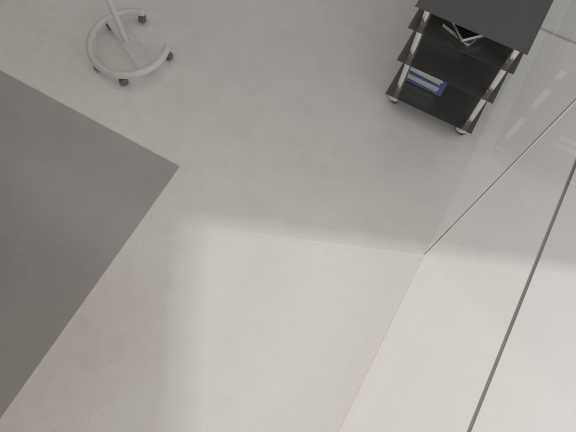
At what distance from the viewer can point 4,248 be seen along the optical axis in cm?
282

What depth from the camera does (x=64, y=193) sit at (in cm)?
294

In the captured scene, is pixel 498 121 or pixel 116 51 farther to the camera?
pixel 116 51

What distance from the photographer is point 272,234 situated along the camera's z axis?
2872mm

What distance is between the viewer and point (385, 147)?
308 cm

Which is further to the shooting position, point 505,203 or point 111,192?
point 111,192

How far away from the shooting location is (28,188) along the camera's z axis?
294 cm

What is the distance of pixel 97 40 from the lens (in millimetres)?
3329

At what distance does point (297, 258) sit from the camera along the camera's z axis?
2823 mm

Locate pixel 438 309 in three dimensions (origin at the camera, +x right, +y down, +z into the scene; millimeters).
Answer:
(512, 317, 1698)

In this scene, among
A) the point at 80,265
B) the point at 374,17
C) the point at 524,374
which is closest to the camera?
the point at 524,374

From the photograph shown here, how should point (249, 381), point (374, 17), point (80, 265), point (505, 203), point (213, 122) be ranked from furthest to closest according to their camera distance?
point (374, 17)
point (213, 122)
point (80, 265)
point (249, 381)
point (505, 203)

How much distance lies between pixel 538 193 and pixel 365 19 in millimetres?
2532

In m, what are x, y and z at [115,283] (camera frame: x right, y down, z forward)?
(-0.95, 0.37, 2.76)

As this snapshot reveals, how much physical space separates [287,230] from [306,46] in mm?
1304

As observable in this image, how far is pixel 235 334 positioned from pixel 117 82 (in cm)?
179

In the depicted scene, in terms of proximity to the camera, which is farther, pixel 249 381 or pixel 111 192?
pixel 111 192

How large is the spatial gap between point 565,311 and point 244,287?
6.92 ft

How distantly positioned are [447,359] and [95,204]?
229 cm

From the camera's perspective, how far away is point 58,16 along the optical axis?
3397mm

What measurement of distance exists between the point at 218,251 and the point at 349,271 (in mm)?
749

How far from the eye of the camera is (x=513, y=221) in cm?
135

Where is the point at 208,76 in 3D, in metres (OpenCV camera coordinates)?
(-0.52, -0.91, 3.24)
